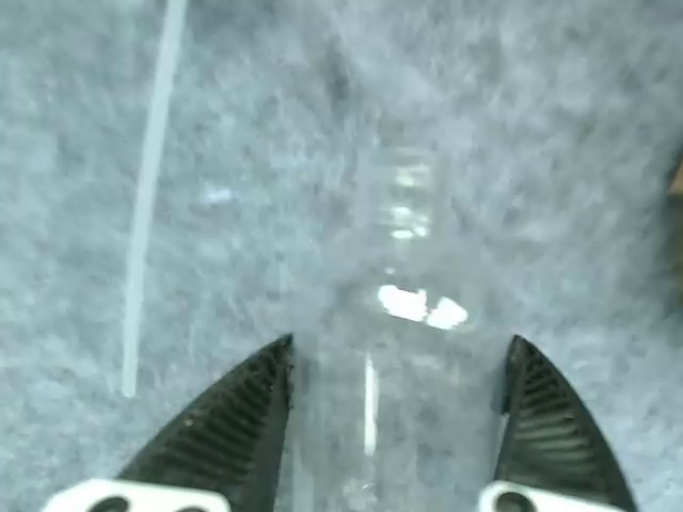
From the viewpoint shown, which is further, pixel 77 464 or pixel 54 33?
pixel 77 464

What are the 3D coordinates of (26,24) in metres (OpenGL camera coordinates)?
(-0.069, 0.049, -0.100)

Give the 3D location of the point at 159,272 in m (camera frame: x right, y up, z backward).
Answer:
(-0.045, -0.004, -0.112)

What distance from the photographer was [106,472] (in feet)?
0.402

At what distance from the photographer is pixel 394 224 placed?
0.111m

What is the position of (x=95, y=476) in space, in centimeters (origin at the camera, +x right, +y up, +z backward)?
(-6.6, -5.6, -12.3)

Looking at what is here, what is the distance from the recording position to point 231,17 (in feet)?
0.331

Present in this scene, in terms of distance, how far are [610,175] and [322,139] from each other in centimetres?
6.6

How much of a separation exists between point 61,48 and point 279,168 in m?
0.051

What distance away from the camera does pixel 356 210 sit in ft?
0.361

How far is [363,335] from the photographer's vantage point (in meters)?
0.116

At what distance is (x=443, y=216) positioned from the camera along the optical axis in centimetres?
11.1

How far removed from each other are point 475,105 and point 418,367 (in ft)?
0.206

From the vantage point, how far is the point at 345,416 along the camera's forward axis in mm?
121

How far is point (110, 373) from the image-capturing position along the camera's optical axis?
0.384ft

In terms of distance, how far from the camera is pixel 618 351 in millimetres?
119

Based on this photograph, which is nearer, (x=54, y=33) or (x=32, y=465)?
(x=54, y=33)

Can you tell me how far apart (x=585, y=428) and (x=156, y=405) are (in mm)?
96

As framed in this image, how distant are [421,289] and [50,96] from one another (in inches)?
3.63

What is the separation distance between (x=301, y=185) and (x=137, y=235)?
0.039 meters
